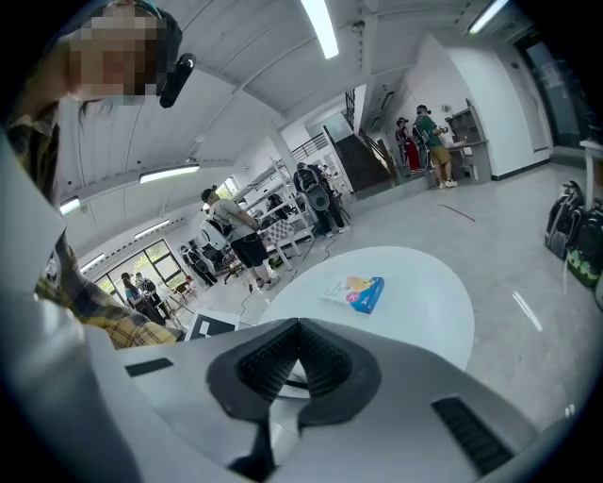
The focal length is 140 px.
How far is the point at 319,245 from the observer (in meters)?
2.638

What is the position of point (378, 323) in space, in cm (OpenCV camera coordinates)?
(14.3, 14.0, 22.9)

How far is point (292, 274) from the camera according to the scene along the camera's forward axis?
213.6 centimetres

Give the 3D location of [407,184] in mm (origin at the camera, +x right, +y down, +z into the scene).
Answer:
(2219, -1324, 2443)

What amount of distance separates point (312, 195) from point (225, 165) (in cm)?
260.2

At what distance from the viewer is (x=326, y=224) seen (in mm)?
2842

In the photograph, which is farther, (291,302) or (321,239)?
(321,239)

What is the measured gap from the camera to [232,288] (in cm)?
293.7

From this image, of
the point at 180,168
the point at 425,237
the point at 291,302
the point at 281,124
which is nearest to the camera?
the point at 291,302

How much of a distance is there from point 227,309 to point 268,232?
145.7cm

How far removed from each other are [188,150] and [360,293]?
3394mm

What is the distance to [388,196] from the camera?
272.1cm

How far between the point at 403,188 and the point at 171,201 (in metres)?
5.773

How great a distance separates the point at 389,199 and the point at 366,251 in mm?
3051

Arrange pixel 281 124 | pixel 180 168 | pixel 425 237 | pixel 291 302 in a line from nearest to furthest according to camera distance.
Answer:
pixel 291 302, pixel 425 237, pixel 180 168, pixel 281 124

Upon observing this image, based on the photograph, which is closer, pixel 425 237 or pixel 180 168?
pixel 425 237

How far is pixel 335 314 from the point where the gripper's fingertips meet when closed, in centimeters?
23.1

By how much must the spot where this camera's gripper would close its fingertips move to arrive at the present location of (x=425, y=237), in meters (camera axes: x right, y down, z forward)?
(1.380, -0.169, 1.183)

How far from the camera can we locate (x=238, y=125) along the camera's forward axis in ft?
7.175

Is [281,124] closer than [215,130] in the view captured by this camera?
No

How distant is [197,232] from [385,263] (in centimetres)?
579.1

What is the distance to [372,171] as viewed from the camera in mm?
4519

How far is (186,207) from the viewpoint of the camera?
12.578 feet

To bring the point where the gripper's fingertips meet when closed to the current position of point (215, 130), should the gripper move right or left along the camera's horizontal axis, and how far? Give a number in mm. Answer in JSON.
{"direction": "left", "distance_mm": 1561}

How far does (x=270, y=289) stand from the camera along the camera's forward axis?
80.78 inches

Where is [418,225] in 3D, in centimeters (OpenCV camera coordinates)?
(151.3, -28.1, 152.8)

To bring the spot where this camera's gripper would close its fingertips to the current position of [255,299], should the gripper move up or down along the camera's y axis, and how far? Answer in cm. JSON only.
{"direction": "down", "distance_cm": 71.0}
